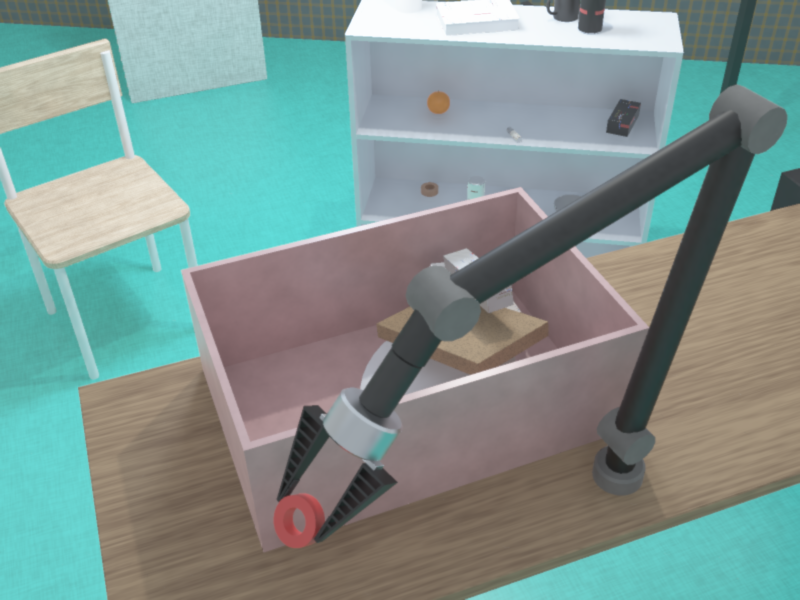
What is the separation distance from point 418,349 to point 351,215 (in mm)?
2521

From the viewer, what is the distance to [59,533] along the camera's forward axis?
7.817ft

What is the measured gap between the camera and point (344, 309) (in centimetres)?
160.6

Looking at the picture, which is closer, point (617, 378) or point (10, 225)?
point (617, 378)

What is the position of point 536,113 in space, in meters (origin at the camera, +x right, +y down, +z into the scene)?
(0.412, -0.563, 2.758)

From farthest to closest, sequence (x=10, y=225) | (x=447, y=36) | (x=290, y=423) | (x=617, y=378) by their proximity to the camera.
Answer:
(x=10, y=225)
(x=447, y=36)
(x=290, y=423)
(x=617, y=378)

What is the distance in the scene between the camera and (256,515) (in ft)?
4.07

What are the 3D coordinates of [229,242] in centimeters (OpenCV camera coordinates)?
(-62.4, -21.1, 334.4)

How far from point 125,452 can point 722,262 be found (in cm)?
116.1

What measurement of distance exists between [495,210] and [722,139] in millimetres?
616

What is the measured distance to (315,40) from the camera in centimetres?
465.3

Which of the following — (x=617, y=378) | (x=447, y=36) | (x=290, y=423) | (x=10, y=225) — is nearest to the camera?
(x=617, y=378)

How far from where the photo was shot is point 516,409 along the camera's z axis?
1.32 meters

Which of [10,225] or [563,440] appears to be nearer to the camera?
[563,440]

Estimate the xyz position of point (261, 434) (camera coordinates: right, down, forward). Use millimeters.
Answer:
(-222, 215, 1463)

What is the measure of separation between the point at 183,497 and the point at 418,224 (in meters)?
0.58

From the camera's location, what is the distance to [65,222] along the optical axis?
266.0cm

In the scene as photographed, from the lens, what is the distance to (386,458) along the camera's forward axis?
4.176ft

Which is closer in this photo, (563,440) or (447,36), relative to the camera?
(563,440)

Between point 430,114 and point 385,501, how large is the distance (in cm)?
167.3

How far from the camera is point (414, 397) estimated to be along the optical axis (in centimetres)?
122.1

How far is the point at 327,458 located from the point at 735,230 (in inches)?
42.14

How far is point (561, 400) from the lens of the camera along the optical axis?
1.34m
